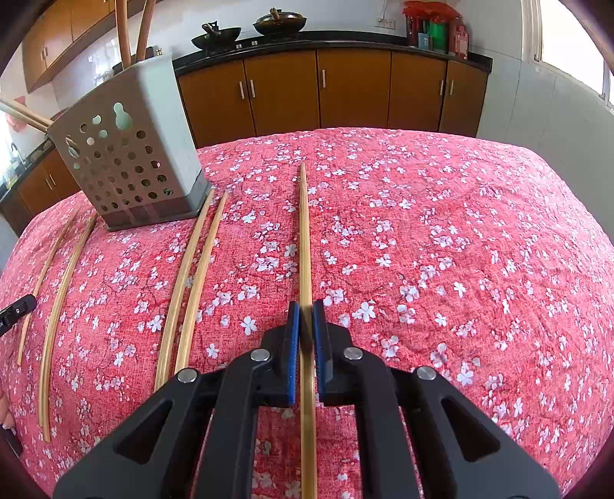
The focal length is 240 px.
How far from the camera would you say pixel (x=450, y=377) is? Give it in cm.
approx. 9.6 centimetres
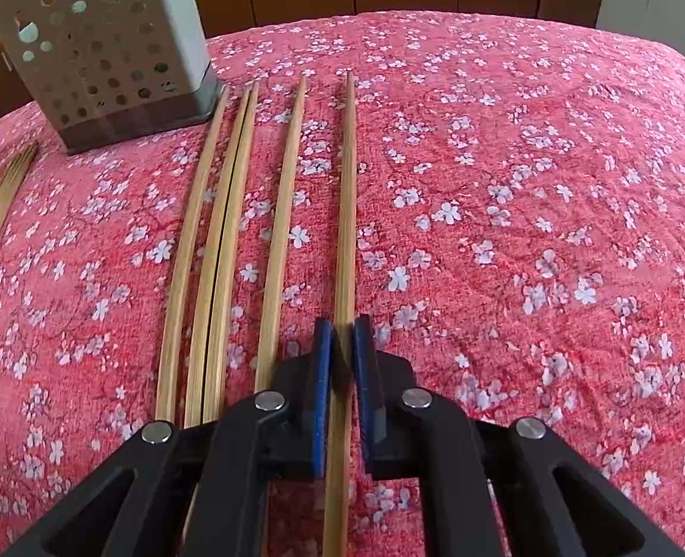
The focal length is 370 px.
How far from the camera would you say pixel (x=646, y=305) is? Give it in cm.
approx. 12.3 centimetres
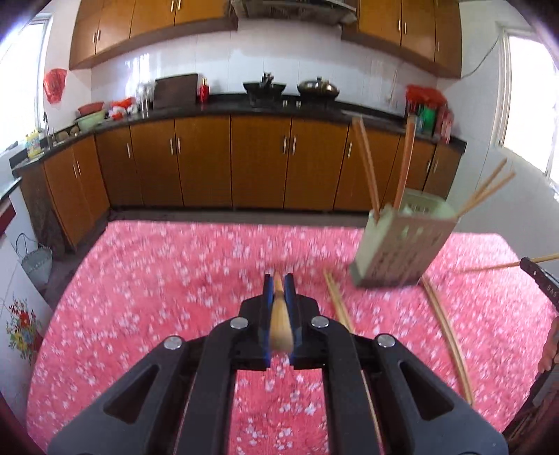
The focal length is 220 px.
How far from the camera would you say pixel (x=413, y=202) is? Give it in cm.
approx. 27.7 centimetres
